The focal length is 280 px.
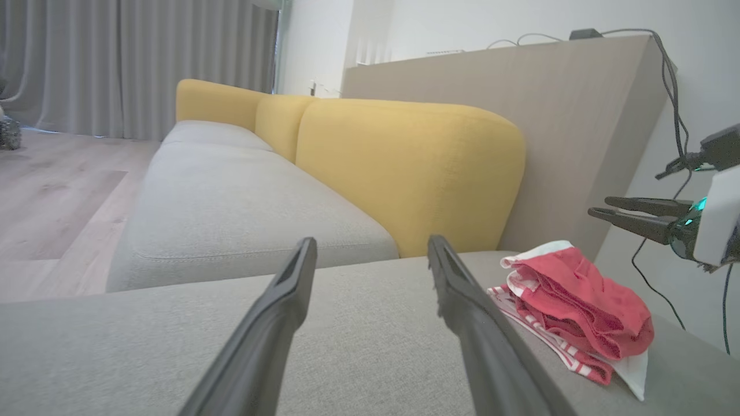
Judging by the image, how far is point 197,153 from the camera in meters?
1.024

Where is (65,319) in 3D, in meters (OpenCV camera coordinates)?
(-0.277, 0.090, 0.242)

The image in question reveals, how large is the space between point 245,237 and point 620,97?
847mm

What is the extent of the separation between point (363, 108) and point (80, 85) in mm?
3275

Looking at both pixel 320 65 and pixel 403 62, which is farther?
pixel 320 65

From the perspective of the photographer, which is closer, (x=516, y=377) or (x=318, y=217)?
(x=516, y=377)

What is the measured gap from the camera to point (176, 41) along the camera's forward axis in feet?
9.136

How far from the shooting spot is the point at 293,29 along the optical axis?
2.658 meters

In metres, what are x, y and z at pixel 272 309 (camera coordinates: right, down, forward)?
(-0.025, 0.023, 0.073)

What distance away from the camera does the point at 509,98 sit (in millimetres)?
821

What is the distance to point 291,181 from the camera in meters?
0.880

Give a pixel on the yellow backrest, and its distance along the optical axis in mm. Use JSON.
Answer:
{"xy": [404, 167], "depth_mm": 743}

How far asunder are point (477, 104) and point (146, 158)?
2.553 metres

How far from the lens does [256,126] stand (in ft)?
8.031

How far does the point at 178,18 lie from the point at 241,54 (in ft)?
2.123

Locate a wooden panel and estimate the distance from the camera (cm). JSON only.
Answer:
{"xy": [521, 75], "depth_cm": 78.8}

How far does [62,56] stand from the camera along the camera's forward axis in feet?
7.863

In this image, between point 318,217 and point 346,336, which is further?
point 318,217

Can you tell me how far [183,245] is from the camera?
1.513ft

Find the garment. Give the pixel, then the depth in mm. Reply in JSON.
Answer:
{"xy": [572, 306], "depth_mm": 309}
